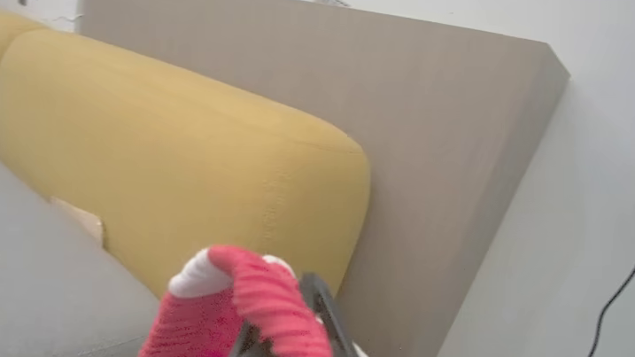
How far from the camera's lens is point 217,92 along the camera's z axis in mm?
804

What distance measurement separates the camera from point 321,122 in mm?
768

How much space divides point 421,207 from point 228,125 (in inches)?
14.85

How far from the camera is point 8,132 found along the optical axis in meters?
1.185

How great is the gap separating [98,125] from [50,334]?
500mm

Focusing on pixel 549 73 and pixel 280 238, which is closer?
pixel 280 238

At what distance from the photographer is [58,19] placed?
1.668 meters

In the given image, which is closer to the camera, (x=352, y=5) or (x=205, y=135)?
(x=205, y=135)

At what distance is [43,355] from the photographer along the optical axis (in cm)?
47.8

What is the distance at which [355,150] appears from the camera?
2.555 ft

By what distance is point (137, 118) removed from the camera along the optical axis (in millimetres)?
814

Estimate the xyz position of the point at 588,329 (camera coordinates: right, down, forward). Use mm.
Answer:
(559, 308, 875)

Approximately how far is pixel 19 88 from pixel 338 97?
87.5cm

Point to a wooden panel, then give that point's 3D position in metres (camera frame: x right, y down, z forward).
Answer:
(414, 142), at (0.178, -0.064, 0.827)

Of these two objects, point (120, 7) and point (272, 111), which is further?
point (120, 7)

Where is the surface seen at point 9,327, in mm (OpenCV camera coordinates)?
(-380, 180, 484)

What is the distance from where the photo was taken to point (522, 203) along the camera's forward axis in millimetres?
967

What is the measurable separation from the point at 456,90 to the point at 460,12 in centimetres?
37.0
